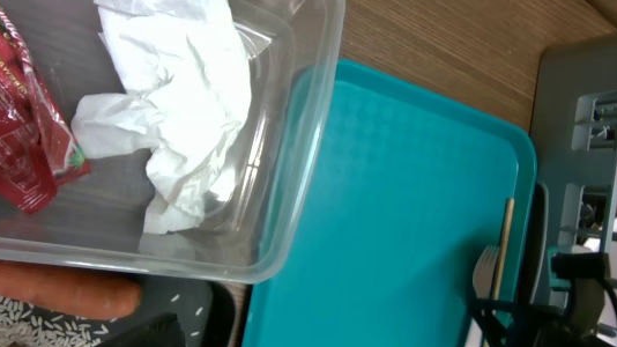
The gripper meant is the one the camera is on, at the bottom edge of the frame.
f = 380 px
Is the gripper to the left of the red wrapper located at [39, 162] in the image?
no
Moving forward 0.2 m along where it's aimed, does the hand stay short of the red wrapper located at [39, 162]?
no
